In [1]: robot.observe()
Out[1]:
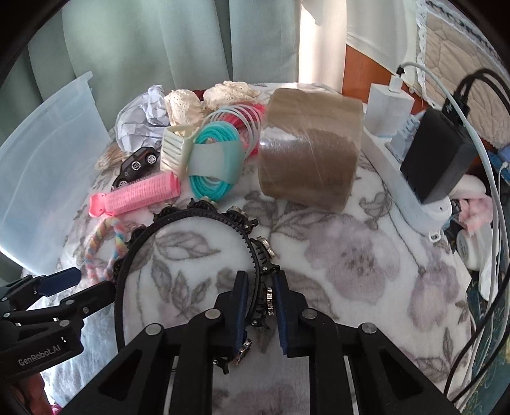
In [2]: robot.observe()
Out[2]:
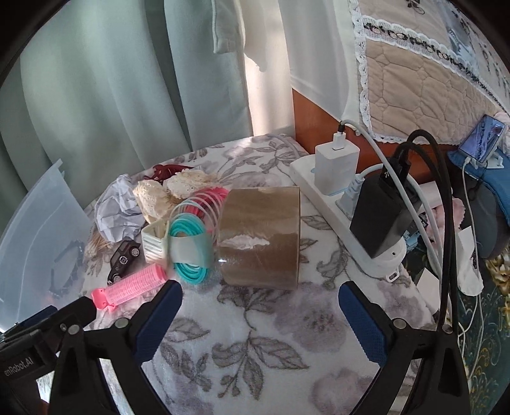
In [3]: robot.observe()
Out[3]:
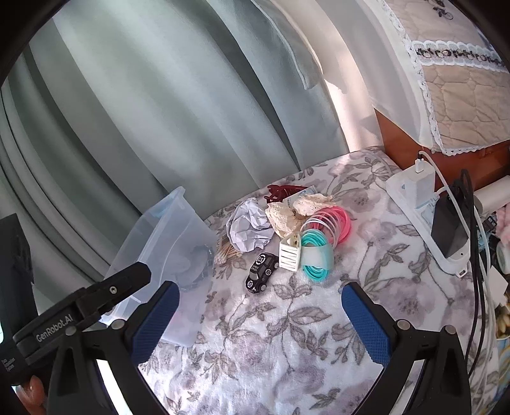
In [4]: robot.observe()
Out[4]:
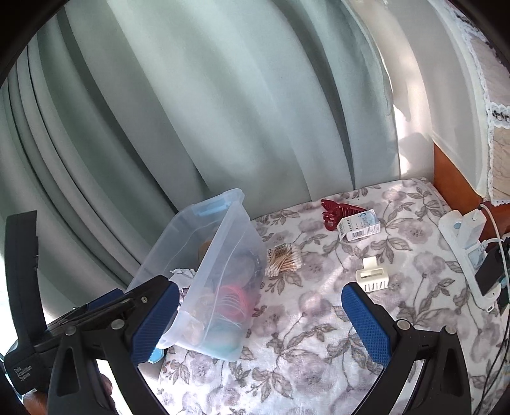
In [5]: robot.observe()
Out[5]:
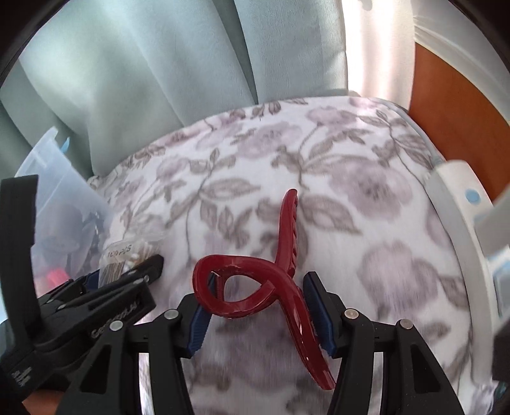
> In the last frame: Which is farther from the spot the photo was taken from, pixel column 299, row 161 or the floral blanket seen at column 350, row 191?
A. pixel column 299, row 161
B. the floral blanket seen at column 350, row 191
A
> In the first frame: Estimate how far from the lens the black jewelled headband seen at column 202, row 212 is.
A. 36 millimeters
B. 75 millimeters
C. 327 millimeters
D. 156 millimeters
D
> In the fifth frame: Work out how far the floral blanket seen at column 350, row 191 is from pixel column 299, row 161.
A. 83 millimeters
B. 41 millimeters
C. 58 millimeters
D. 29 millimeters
C
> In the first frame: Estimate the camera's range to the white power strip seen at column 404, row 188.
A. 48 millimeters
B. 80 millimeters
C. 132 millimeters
C
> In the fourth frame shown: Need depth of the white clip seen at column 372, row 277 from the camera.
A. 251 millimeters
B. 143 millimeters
A
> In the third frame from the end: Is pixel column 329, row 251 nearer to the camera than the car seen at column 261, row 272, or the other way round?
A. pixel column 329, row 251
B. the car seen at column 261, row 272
A
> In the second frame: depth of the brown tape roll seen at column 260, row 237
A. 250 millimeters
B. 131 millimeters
B
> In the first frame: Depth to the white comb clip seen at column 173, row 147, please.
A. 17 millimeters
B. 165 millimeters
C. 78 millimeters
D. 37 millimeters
B
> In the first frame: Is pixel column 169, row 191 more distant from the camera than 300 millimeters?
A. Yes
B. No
B
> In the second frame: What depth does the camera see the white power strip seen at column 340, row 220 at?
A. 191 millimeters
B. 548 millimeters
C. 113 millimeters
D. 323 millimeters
A
